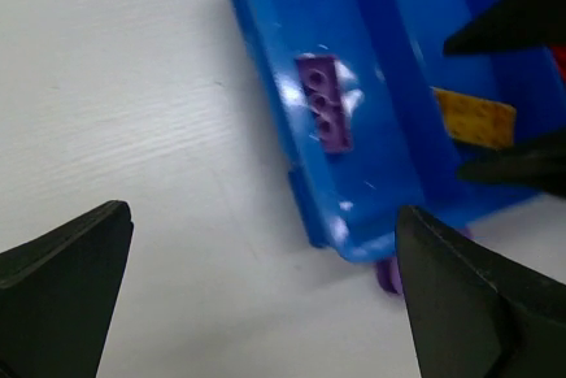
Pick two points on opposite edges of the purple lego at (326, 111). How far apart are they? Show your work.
Physical span: about 6.4 cm
Opposite edges: (315, 56), (335, 153)
Span in the image = sqrt((335 - 315)^2 + (153 - 56)^2) = 99 px
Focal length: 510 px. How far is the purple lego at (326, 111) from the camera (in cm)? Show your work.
Depth = focal length * physical span / span in the image = 510 * 6.4 / 99 = 33.0 cm
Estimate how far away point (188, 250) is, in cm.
32.3
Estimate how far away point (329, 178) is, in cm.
25.8
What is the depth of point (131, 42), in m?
0.336
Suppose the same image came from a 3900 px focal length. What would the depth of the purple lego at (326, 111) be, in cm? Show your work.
Depth = focal length * physical span / span in the image = 3900 * 6.4 / 99 = 252.1 cm
